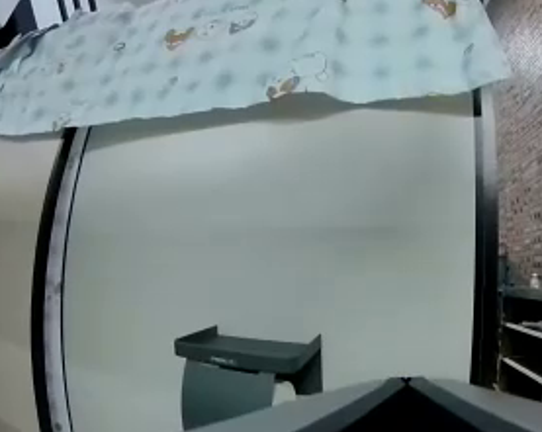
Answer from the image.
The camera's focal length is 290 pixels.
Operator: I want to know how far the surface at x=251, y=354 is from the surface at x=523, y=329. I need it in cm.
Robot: 230.5 cm
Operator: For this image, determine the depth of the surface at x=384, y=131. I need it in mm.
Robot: 432 mm
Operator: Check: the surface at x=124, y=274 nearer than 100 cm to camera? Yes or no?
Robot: yes
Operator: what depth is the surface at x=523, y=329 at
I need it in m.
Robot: 1.537 m
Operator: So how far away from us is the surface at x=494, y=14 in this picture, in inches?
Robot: 120.3 in
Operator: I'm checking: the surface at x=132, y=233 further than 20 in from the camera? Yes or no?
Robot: yes
